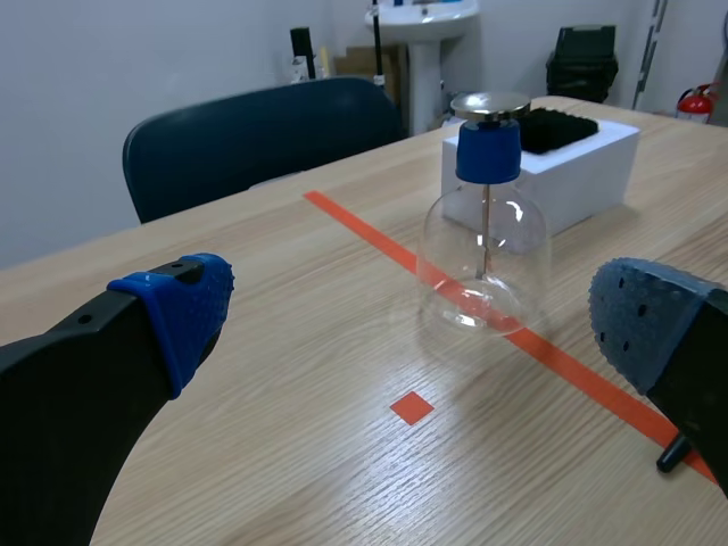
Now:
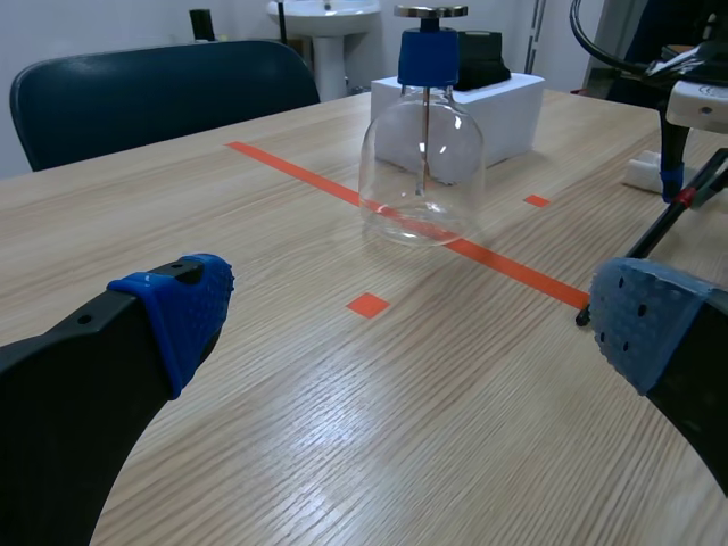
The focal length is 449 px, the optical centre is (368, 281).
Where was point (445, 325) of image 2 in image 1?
[488, 442]
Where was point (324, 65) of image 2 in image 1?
[419, 73]
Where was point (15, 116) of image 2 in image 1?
[125, 169]
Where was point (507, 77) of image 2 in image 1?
[594, 131]
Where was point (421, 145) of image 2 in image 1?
[477, 241]
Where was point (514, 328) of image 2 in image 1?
[565, 454]
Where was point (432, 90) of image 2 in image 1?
[493, 186]
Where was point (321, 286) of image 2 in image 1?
[369, 378]
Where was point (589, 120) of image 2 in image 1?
[701, 158]
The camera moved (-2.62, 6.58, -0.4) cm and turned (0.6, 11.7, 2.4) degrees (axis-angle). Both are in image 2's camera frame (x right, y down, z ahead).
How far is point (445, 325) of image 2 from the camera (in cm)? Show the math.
Same point in image 1: (488, 442)
Lens distortion: small
With the camera's turn undone = (488, 442) rotated by (-0.6, -11.7, -2.4) degrees = (400, 439)
Shift in y = 439 - 325 = 114 px
Pixels from centre = 439 - 281 = 158 px
Depth = (focal length * move down - pixels from centre * move ahead) / shift = (449 * 6.58 - 158 * (-0.4)) / 114 = (2954.42 - (-63.2)) / 114 = 3017.62 / 114 = 26.5 cm
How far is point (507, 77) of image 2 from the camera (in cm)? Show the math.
Same point in image 1: (594, 131)
Lens distortion: small
With the camera's turn undone = (594, 131) rotated by (-0.6, -11.7, -2.4) degrees = (482, 140)
Shift in y = 140 - 77 = 63 px
Pixels from centre = 140 - 281 = -141 px
Depth = (focal length * move down - pixels from centre * move ahead) / shift = (449 * 6.58 - (-141) * (-0.4)) / 63 = (2954.42 - 56.4) / 63 = 2898.02 / 63 = 46.0 cm
